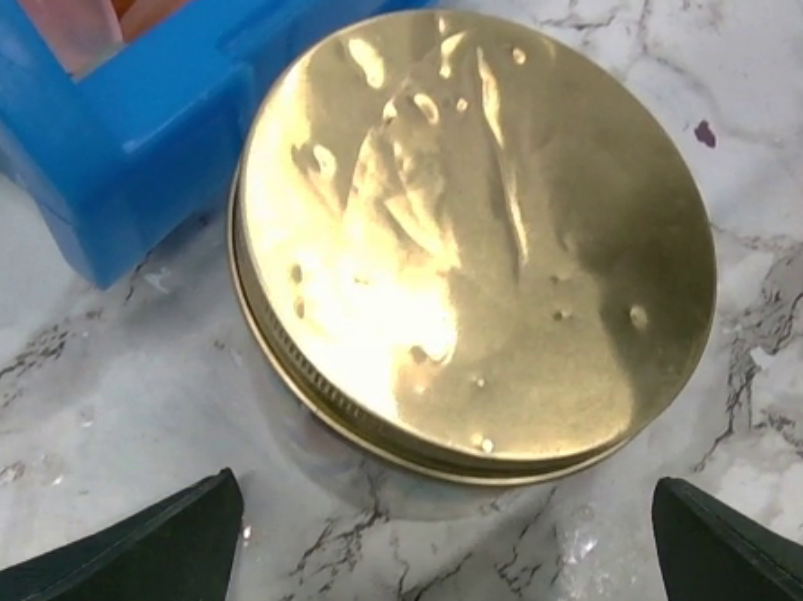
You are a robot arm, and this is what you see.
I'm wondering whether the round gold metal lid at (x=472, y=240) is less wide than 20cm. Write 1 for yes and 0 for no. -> 1
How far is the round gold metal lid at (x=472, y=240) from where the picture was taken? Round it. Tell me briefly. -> The round gold metal lid at (x=472, y=240) sits 11cm from the camera.
